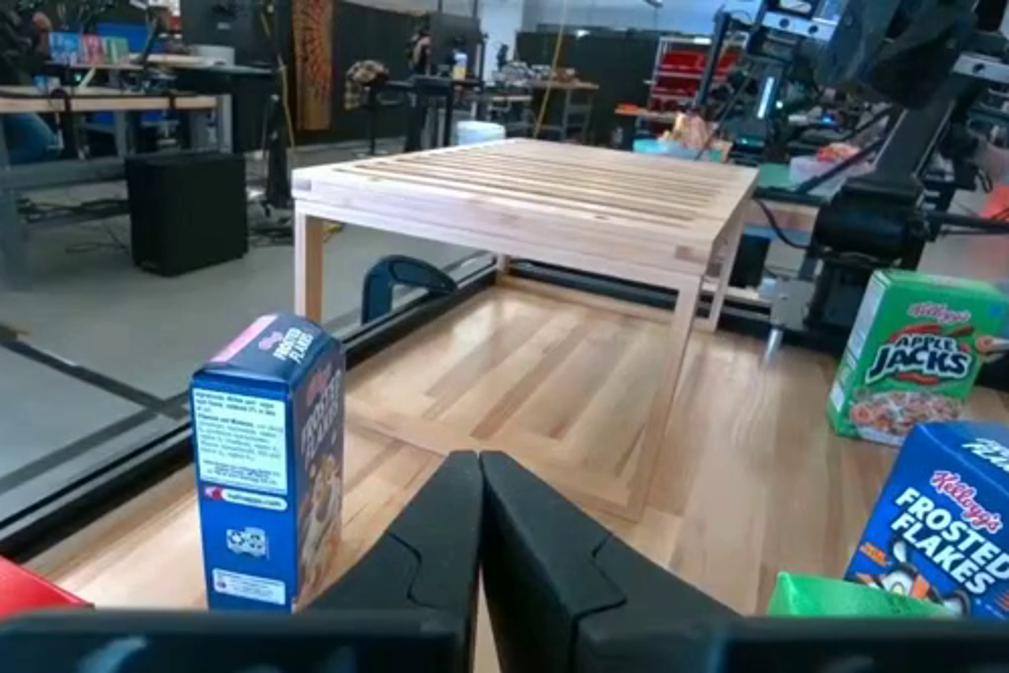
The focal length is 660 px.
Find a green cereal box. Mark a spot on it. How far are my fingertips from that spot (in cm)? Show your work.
Where the fingertips would meet: at (486, 483), depth ≈ 11.0 cm
Green cereal box: at (908, 370), depth ≈ 46.7 cm
Forward = object depth - fingertip depth = 46.7 - 11.0 = 35.7 cm
Right of the fingertips ≈ 33.8 cm
Down from the fingertips ≈ -1.8 cm
Total distance = sqrt(forward^2 + right^2 + down^2) = sqrt(35.7^2 + 33.8^2 + (-1.8)^2) = 49.2 cm
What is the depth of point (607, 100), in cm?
521.5
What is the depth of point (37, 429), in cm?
202.5
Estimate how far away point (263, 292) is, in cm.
329.0
